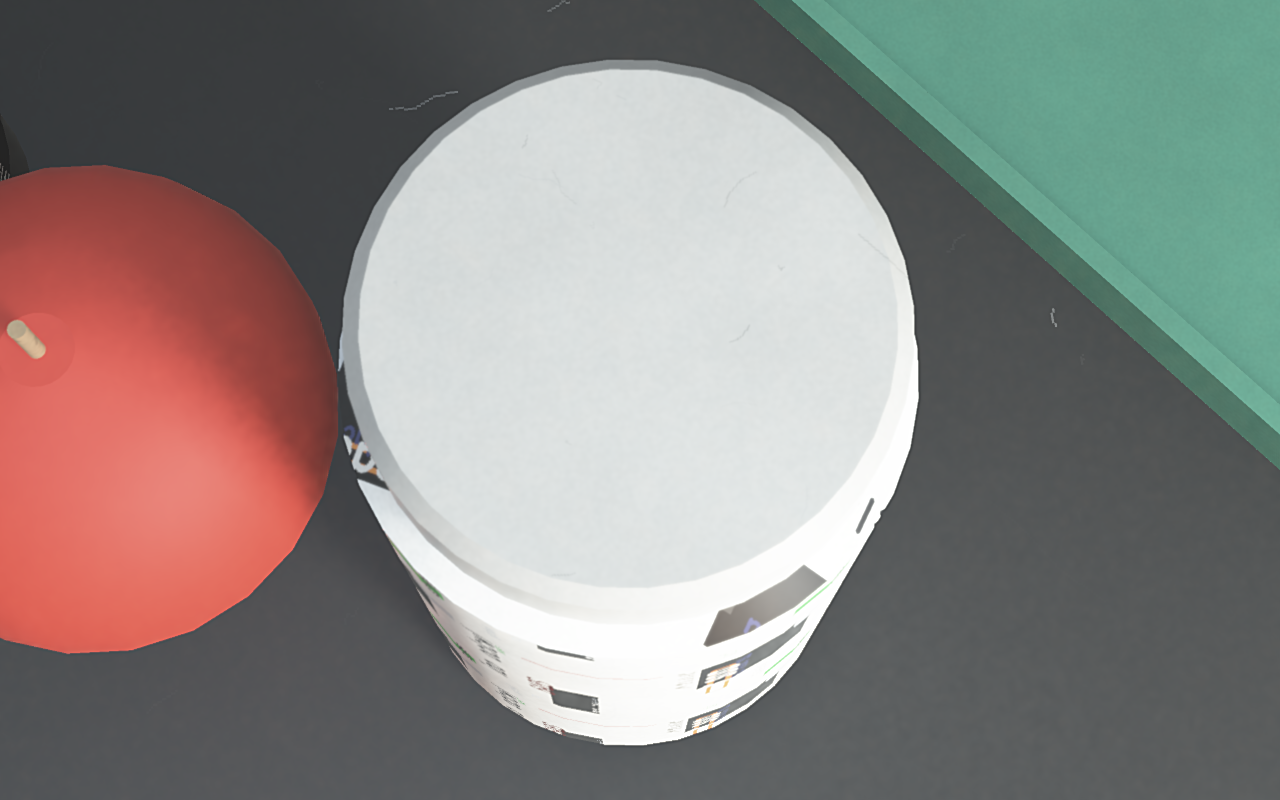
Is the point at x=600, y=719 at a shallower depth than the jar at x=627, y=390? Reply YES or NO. NO
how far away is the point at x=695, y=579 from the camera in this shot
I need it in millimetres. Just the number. 231
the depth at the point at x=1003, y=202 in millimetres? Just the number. 372
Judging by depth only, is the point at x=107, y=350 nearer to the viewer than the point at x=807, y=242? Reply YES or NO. NO
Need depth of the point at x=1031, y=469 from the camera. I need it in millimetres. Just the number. 369
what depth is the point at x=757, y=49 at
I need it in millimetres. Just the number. 387
